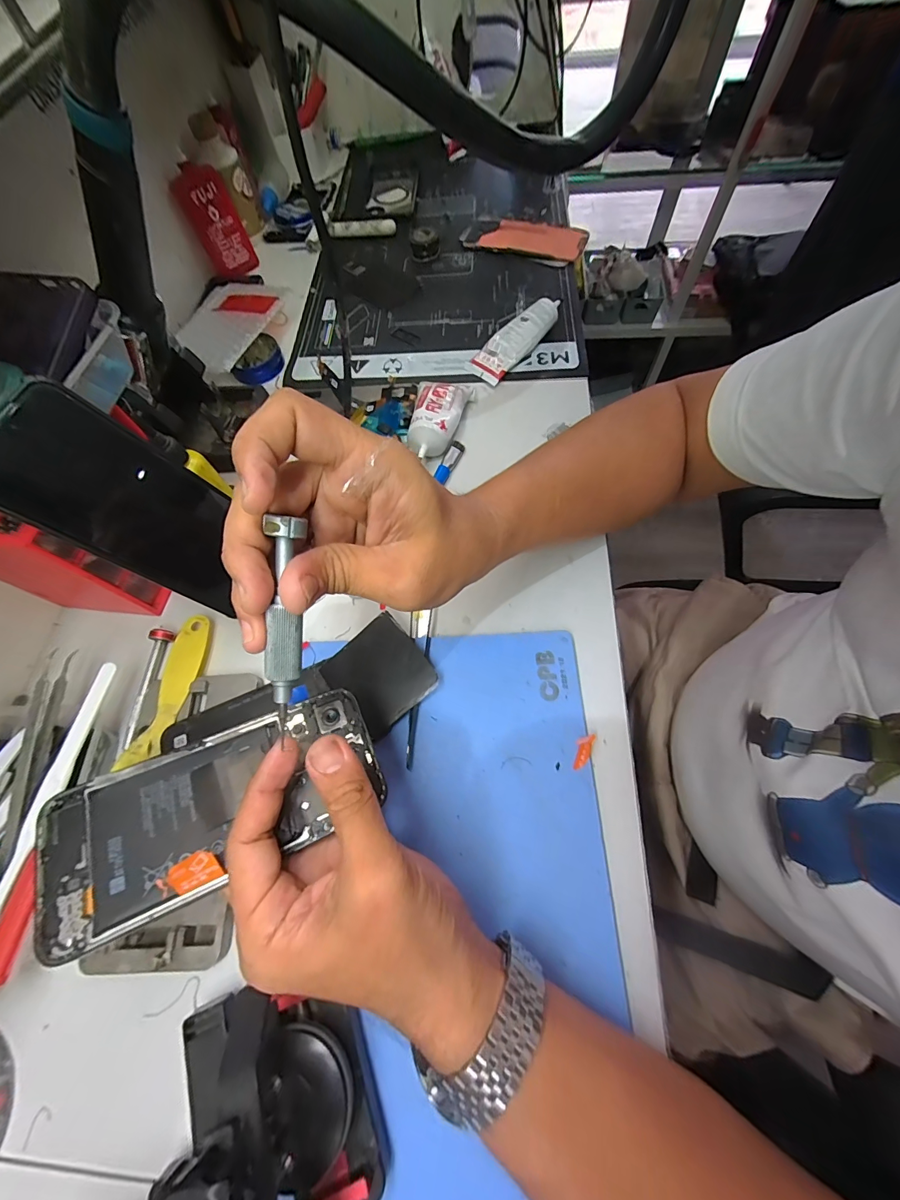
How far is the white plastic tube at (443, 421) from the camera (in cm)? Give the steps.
Edges: (446, 383), (425, 460)
Actual size across the view ≈ 8.0 cm
Size in the image = sqrt((446 - 425)^2 + (460 - 383)^2) = 80 px
Focal length ≈ 410 px
Depth = focal length * actual size / size in the image = 410 * 8.0 / 80 = 41.0 cm
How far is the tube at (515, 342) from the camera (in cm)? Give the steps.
Edges: (480, 377), (557, 300)
Actual size across the view ≈ 11.9 cm
Size in the image = sqrt((557 - 480)^2 + (377 - 300)^2) = 109 px
Depth = focal length * actual size / size in the image = 410 * 11.9 / 109 = 44.8 cm
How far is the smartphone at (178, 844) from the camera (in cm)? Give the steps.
Edges: (37, 891), (368, 733)
Actual size across the view ≈ 18.9 cm
Size in the image = sqrt((368 - 37)^2 + (891 - 733)^2) = 367 px
Depth = focal length * actual size / size in the image = 410 * 18.9 / 367 = 21.1 cm
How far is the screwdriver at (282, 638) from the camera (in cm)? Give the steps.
Edges: (283, 516), (283, 734)
Actual size across the view ≈ 9.6 cm
Size in the image = 734 - 516 = 218 px
Depth = focal length * actual size / size in the image = 410 * 9.6 / 218 = 18.1 cm
